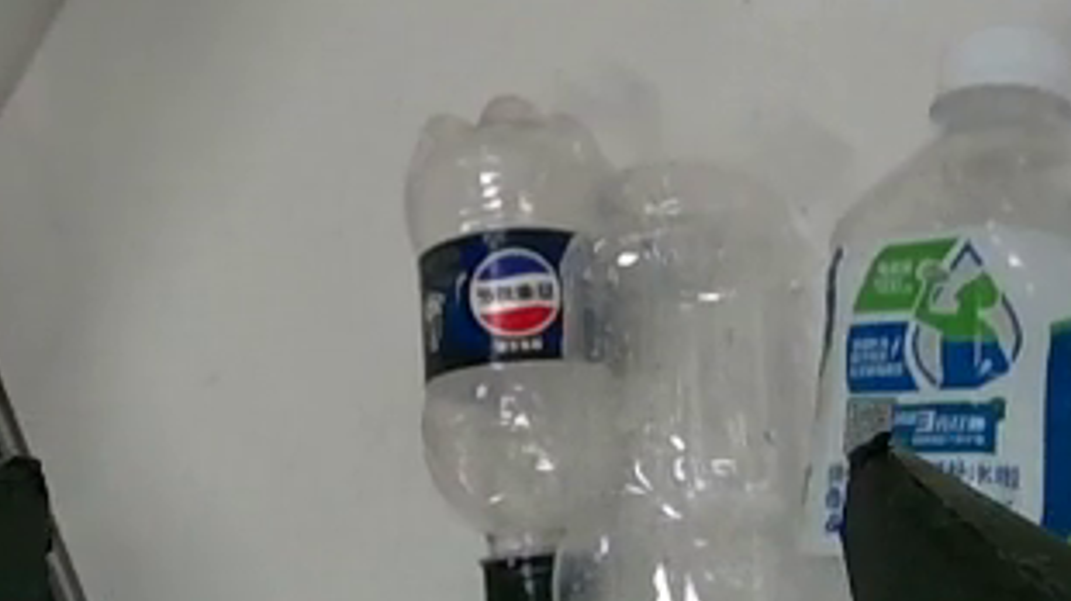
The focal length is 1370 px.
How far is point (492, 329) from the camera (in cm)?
39.6
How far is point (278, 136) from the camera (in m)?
0.598
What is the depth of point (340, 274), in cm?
53.9
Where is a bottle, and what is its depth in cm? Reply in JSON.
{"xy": [506, 188], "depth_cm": 41.0}
